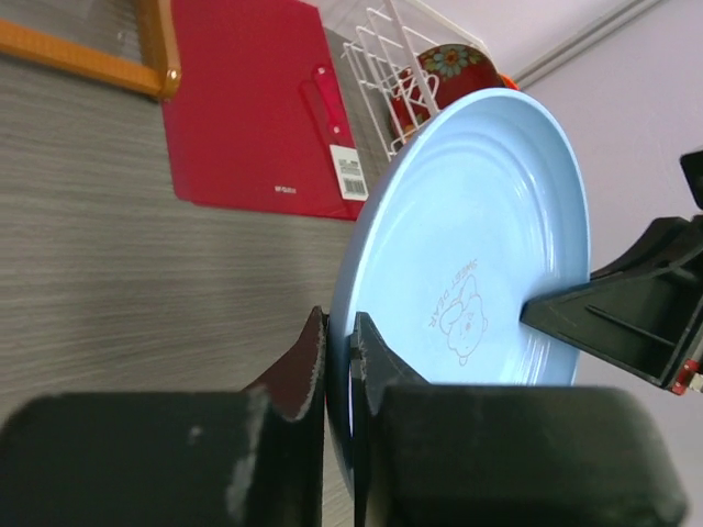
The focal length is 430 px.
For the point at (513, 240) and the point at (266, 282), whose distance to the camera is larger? The point at (266, 282)
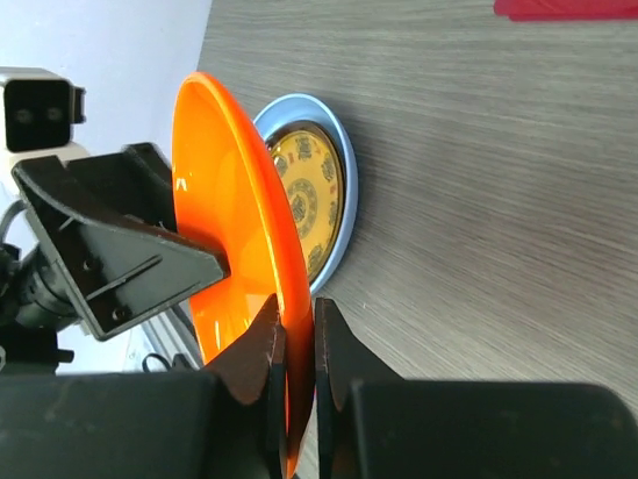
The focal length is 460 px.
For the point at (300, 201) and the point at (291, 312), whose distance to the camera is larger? The point at (300, 201)
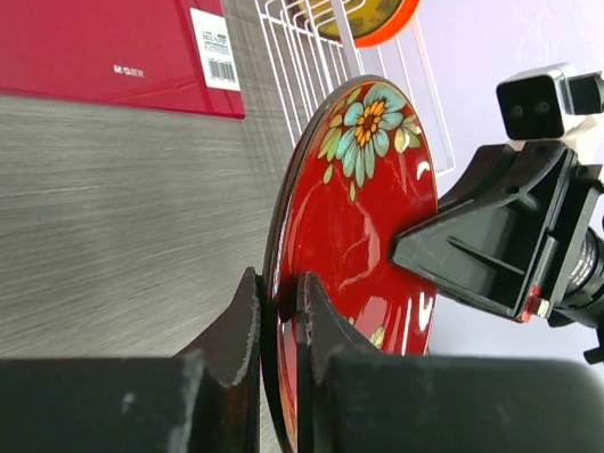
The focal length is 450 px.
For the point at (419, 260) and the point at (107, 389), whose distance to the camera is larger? The point at (419, 260)
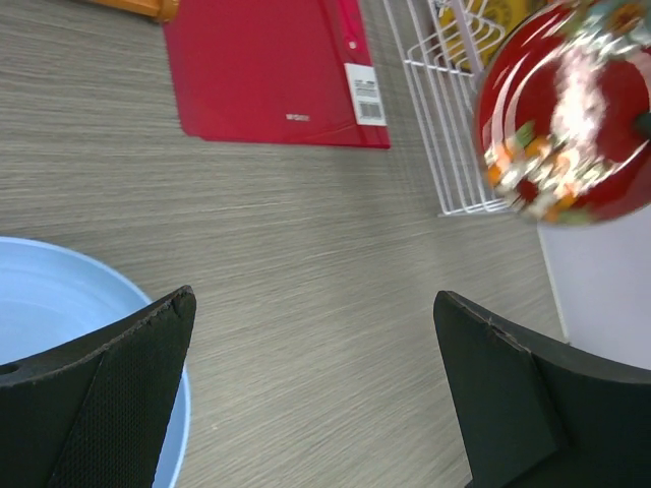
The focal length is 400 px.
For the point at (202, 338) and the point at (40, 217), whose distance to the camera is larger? The point at (202, 338)
